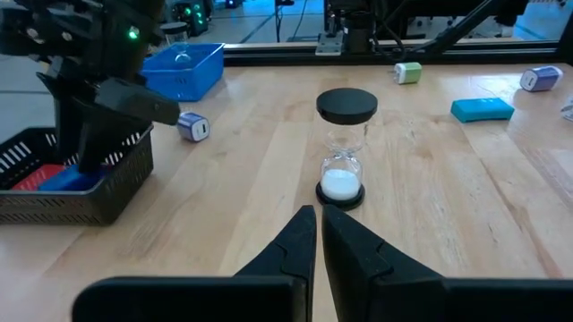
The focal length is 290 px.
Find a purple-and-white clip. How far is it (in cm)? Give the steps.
Position in the image: (541, 79)
Endpoints: (540, 67), (542, 90)
Span in the image = sqrt((542 - 540)**2 + (90 - 67)**2) = 23 px
Real span ~ 3.3 cm
Depth = focal length * real span / span in the image = 290 * 3.3 / 23 = 41.6 cm
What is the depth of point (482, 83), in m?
0.457
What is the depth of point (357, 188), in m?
0.264
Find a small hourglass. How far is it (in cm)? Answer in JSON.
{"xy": [343, 147], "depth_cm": 23.7}
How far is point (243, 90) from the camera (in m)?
0.501
